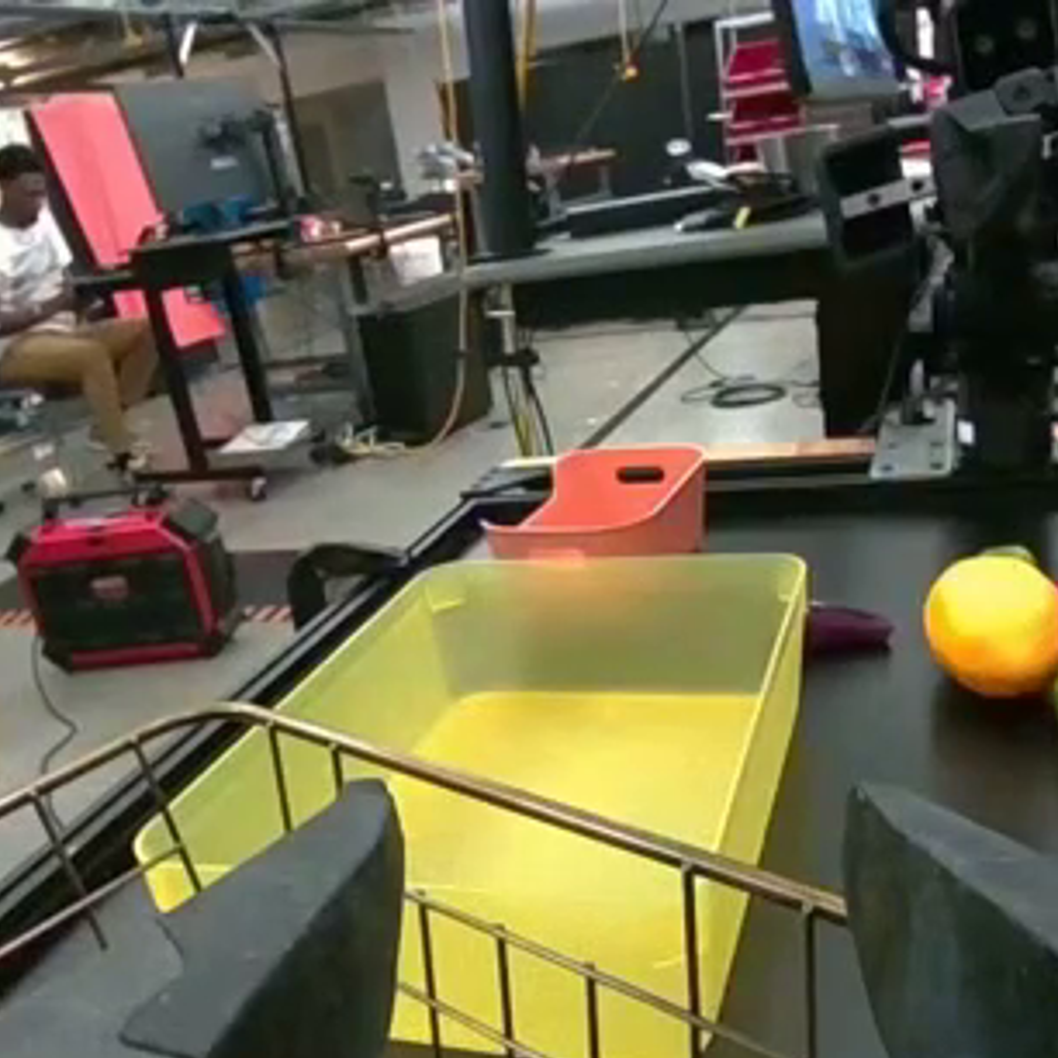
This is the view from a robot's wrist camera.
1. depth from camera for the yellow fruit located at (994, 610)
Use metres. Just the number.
0.461
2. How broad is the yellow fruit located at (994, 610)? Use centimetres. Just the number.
6.1
